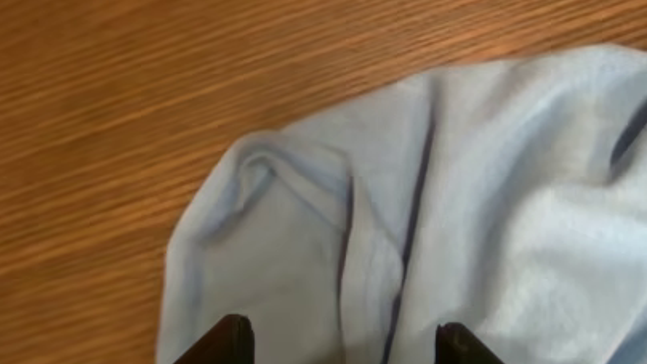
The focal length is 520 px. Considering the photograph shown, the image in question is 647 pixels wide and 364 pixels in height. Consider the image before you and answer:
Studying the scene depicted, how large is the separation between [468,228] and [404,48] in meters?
0.07

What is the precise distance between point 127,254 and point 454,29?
0.16 m

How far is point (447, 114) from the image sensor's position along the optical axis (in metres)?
0.20

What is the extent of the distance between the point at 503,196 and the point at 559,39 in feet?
0.22

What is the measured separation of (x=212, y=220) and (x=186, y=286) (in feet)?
0.09

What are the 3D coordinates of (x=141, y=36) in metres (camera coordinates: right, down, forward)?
(-0.073, -0.059, 0.211)

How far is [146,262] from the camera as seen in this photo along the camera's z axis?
0.21 m

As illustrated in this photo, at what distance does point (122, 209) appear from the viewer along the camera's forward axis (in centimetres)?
20.9

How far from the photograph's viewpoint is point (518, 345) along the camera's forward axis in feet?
0.59

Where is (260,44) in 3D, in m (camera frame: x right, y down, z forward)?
(-0.025, -0.055, 0.207)

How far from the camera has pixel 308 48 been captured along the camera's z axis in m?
0.21

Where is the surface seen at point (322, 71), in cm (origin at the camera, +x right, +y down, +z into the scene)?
(0.0, -4.4, 20.5)

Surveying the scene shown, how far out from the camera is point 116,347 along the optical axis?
0.676 ft

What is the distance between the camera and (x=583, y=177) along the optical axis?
0.18m

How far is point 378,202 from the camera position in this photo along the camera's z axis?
199mm

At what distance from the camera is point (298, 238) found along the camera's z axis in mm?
202

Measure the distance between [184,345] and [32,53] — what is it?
0.436ft

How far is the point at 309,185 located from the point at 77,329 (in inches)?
4.17
